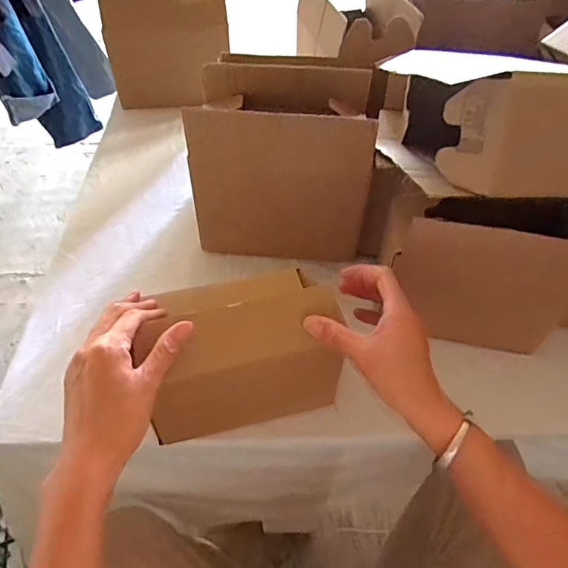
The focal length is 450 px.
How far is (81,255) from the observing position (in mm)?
670

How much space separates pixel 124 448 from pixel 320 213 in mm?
386

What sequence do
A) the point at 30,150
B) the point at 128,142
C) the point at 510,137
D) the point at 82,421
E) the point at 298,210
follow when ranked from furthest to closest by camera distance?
the point at 30,150 → the point at 128,142 → the point at 298,210 → the point at 510,137 → the point at 82,421

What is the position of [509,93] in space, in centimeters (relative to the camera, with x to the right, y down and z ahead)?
(19.5, -16.5, 39.3)

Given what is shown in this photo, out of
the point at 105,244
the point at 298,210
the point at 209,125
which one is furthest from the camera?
the point at 105,244

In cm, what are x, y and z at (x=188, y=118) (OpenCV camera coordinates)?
(-11.0, -19.0, 52.1)

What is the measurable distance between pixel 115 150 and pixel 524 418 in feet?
2.58

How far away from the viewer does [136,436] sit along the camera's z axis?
0.35 meters

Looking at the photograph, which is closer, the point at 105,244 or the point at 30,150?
the point at 105,244

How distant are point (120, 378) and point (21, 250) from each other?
1.60 m

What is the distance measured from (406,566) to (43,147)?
2239 mm

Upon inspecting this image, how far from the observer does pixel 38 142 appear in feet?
7.19

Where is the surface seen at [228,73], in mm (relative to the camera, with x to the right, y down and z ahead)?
(-73, -278, 599)

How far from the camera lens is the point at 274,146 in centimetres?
54.6

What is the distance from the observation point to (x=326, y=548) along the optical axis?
3.434ft

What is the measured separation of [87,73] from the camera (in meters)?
1.70

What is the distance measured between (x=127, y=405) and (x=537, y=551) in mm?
328

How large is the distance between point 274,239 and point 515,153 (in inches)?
12.90

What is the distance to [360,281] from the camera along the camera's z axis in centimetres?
45.2

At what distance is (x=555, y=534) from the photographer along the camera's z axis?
13.25 inches

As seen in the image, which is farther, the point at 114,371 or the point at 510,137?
the point at 510,137

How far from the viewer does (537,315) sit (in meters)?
0.55
